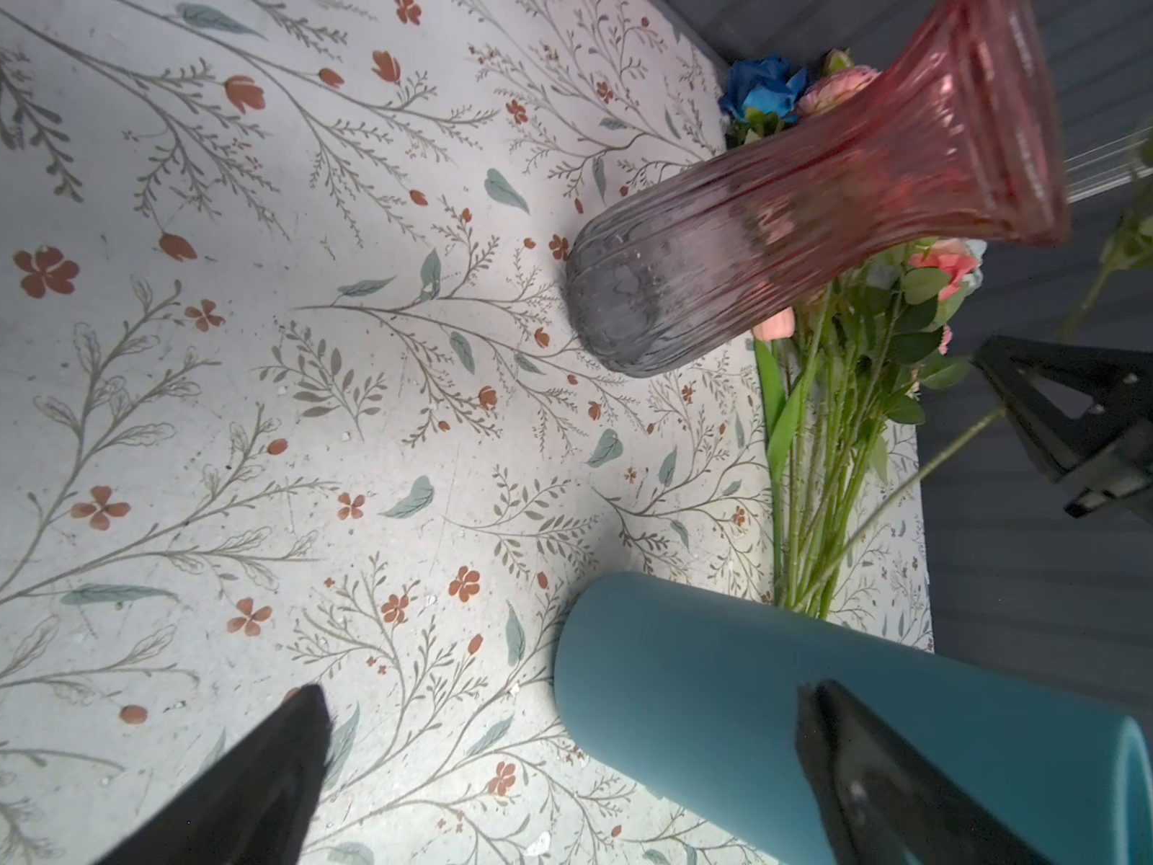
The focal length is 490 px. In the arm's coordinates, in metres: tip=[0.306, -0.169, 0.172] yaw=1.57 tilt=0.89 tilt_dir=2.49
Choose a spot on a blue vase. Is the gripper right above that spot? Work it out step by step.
Blue vase: pixel (684, 664)
Where the gripper would land: (352, 617)
Error right in the image ~ 0.115 m
Error up in the image ~ -0.019 m
Image right, in the arm's axes = (cos(yaw), sin(yaw)) = (cos(1.57), sin(1.57)) = (0.001, 1.000)
Image up, in the arm's axes = (-sin(yaw), cos(yaw)) = (-1.000, 0.001)
Move = error right * image right + error up * image up = 0.115 * (0.001, 1.000) + (-0.019) * (-1.000, 0.001) = (0.019, 0.115) m
New position = tip + move = (0.306, -0.169) + (0.019, 0.115) = (0.325, -0.054) m
Length of the move = sqrt(0.019**2 + 0.115**2) = 0.117 m
Lined up (within 0.02 m)? 0.117 >= 0.02, so no
